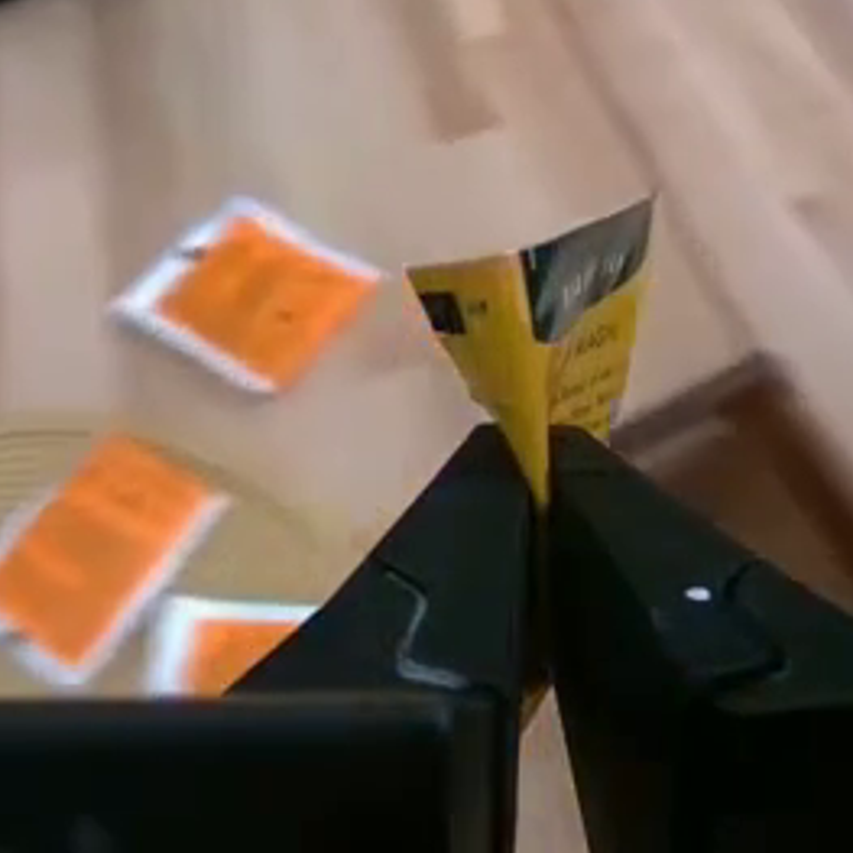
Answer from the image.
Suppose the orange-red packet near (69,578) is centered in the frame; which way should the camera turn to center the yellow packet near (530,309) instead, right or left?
Right.
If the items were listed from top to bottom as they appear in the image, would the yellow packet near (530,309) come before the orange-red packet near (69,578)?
Yes.
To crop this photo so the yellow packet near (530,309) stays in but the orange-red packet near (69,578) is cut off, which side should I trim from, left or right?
Left.
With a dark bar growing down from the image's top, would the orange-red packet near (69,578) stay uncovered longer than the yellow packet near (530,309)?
Yes.
